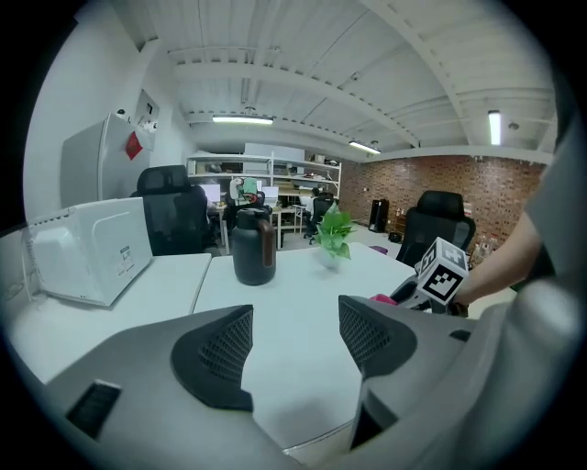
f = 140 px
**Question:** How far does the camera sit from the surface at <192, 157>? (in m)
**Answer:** Approx. 2.214 metres

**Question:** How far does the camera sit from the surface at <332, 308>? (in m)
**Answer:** Approx. 0.319 metres

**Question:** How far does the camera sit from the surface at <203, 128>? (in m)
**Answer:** Approx. 2.450 metres

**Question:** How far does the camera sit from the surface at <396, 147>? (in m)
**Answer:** Approx. 3.349 metres

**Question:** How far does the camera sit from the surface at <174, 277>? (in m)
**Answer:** Approx. 0.353 metres

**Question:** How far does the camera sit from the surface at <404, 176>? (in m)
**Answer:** Approx. 3.356 metres

